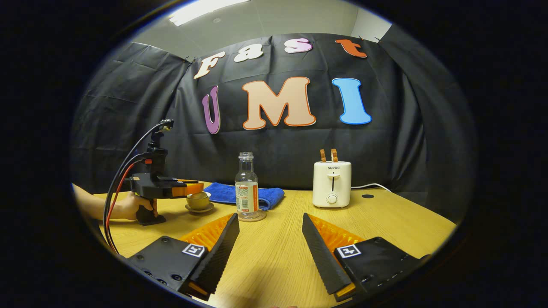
Between pixel [338, 234] and pixel [248, 211], the one that comes first in depth is pixel [338, 234].
From the lens, pixel [302, 135] is about 64.7 centimeters away.
Pixel [338, 234] lies at a distance from pixel [325, 122] of about 61.3 centimeters.
Along the camera's viewing axis, pixel [279, 156] is 68.9 centimeters out.
From the viewpoint of this photo, pixel [379, 182] is 55.0 centimeters away.
Pixel [325, 122] lies at roughly 61.2 centimeters from the camera.
Pixel [329, 116] has a depth from the camera of 60.4 centimeters.
